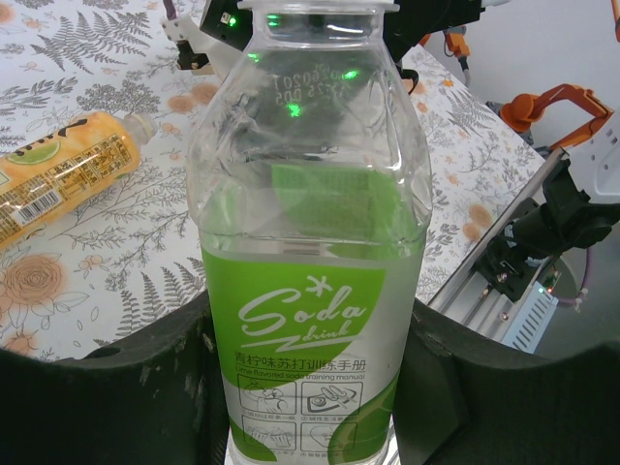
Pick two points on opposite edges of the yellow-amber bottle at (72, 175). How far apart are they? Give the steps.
True span ≈ 5.9 cm
Endpoints: (50, 134), (85, 199)
Span in pixels = √((85 - 50)² + (199 - 134)²) = 74 px
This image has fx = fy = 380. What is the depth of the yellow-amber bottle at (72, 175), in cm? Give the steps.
Depth = focal length · true span / span in pixels = 380 · 5.9 / 74 = 30.3 cm
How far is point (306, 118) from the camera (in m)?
0.077
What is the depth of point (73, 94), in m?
0.412
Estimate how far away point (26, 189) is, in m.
0.289
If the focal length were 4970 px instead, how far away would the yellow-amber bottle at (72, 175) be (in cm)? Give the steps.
Depth = focal length · true span / span in pixels = 4970 · 5.9 / 74 = 396.3 cm
